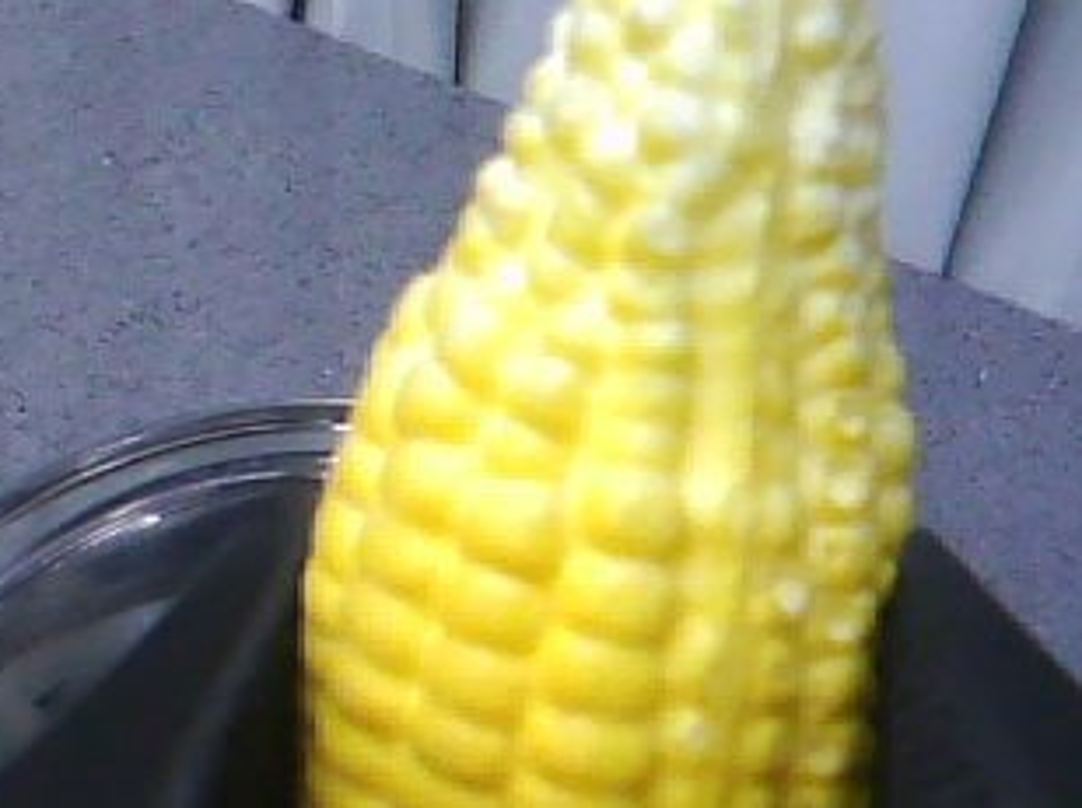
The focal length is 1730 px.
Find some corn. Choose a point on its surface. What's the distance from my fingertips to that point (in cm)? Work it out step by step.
Where the fingertips would meet: at (592, 650), depth ≈ 12.0 cm
Corn: at (611, 529), depth ≈ 8.7 cm
Forward = object depth − fingertip depth = 8.7 − 12.0 = -3.3 cm
Right of the fingertips ≈ 0.1 cm
Down from the fingertips ≈ -1.4 cm
Total distance = √(forward² + right² + down²) = √((-3.3)² + 0.1² + (-1.4)²) = 3.6 cm
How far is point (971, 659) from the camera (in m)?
0.09
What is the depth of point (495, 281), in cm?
9.7
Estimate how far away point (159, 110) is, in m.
0.81
